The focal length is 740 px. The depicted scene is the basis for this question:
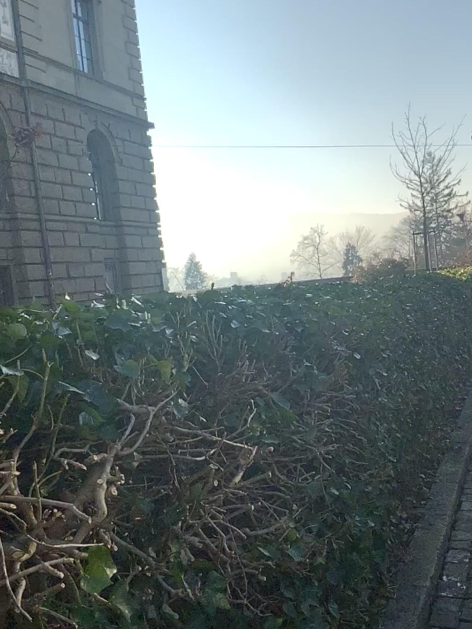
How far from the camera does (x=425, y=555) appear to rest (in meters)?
3.77

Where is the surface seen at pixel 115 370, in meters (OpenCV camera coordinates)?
(-0.26, 0.12, 1.59)

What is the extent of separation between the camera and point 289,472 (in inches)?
91.5

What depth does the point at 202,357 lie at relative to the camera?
6.96 ft

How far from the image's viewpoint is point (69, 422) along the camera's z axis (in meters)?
1.35

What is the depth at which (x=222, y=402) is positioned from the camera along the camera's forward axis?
6.99 feet

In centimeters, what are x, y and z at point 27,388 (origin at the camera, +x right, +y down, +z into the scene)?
(-37, 13, 132)

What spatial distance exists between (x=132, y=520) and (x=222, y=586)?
0.35 meters

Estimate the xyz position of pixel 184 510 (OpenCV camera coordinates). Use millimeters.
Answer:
(-114, 436, 1636)

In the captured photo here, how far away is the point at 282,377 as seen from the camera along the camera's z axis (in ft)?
8.12

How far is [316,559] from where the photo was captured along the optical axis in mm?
2258

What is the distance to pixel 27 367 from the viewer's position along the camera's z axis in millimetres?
1327

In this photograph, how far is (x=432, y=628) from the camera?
303 cm
